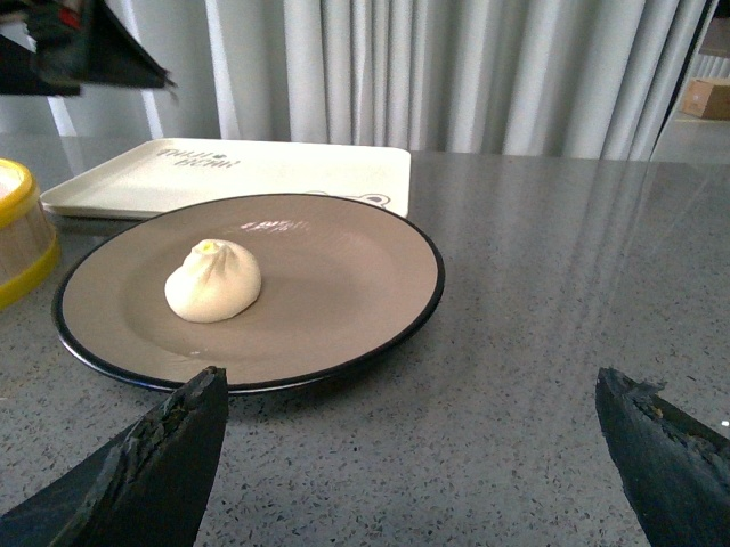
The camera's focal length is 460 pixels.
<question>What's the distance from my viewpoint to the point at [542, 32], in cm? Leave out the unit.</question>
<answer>60.1</answer>
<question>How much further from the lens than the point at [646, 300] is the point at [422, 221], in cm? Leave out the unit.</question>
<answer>12.7</answer>
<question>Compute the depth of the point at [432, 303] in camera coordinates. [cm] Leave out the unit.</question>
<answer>24.1</answer>
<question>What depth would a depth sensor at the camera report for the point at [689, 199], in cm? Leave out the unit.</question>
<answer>52.8</answer>
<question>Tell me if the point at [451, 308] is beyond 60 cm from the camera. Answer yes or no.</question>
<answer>no</answer>
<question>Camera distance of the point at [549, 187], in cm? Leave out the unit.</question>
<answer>56.9</answer>
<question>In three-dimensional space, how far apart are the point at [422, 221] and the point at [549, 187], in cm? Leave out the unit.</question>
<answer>20.8</answer>
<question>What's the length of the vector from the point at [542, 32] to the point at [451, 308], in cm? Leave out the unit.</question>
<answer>47.9</answer>
